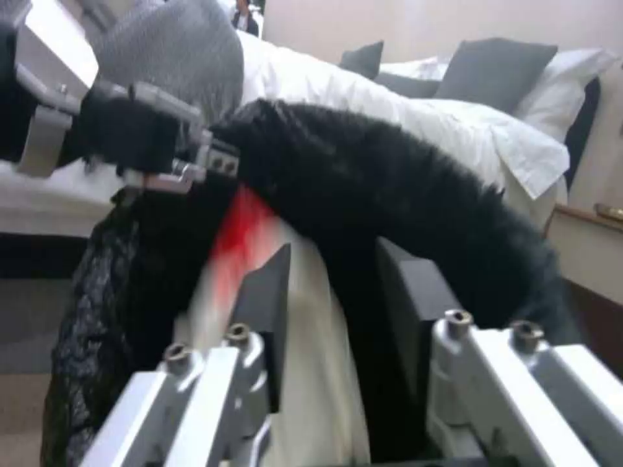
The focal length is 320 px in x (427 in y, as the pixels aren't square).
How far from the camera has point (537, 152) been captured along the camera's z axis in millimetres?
889

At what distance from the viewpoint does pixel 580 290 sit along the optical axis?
3.306 feet

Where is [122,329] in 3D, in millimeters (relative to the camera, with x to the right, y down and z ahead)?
(-105, 42, 178)

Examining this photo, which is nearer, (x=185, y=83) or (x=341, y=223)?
(x=341, y=223)

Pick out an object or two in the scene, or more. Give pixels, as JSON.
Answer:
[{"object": "blurred packet", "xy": [312, 377]}]

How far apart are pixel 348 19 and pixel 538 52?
183.0 centimetres

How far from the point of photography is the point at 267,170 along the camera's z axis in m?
0.24

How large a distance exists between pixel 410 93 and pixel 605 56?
71.0cm

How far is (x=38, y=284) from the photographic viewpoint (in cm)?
54.7

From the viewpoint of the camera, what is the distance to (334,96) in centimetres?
64.0

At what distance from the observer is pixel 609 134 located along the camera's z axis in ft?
3.94

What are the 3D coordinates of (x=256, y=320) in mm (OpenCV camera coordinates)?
(-15, 18, 85)

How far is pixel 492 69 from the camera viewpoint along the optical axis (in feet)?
4.03

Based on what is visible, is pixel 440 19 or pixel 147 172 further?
pixel 440 19

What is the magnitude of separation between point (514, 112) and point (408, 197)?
1.27 m

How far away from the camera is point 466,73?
1.31m

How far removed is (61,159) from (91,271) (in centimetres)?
5.0

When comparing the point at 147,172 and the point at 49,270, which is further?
the point at 49,270
